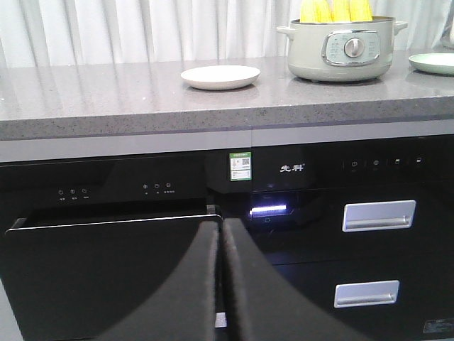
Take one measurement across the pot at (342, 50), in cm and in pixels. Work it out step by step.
True size ~ 12.4 cm
Opposite edges: (342, 22), (344, 81)
Apparent size = sqrt((344 - 342)**2 + (81 - 22)**2) = 59 px
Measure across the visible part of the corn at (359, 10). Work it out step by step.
True size ~ 4.8 cm
Opposite edges: (350, 10), (370, 10)
Apparent size = 370 - 350 = 20 px
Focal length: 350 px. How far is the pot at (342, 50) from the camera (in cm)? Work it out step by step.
Distance from the camera = focal length * true size / apparent size = 350 * 12.4 / 59 = 73.6 cm
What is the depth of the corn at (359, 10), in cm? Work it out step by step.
Distance from the camera = focal length * true size / apparent size = 350 * 4.8 / 20 = 84.0 cm
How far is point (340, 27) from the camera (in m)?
0.75
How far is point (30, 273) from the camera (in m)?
0.79
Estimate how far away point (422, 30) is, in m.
1.25
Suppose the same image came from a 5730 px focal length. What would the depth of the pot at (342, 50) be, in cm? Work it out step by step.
Distance from the camera = focal length * true size / apparent size = 5730 * 12.4 / 59 = 1204.3 cm
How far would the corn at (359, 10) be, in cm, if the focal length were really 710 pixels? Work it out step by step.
Distance from the camera = focal length * true size / apparent size = 710 * 4.8 / 20 = 170.4 cm
